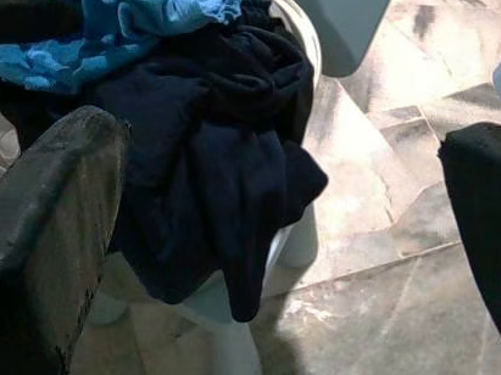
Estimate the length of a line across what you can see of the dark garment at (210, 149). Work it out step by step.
Physical size ~ 20.0 cm
Edges: (193, 34), (235, 318)
Size in pixels = sqrt((235 - 193)**2 + (318 - 34)**2) = 287 px
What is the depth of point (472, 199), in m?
0.091
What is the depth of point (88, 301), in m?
0.083
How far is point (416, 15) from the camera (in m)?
1.457
